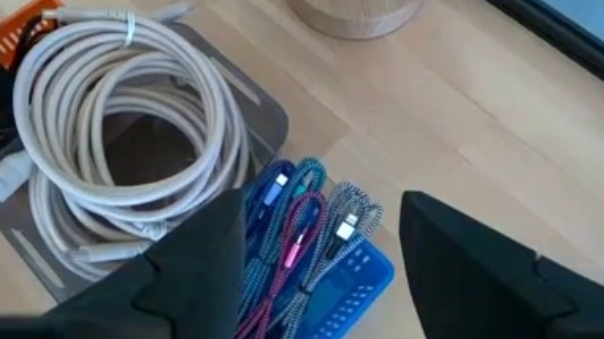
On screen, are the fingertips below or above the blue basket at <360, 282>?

above

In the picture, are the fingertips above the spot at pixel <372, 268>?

yes

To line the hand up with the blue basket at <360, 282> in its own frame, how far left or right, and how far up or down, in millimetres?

right 47 mm, down 183 mm

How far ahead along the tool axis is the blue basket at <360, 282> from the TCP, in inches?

8.4 in

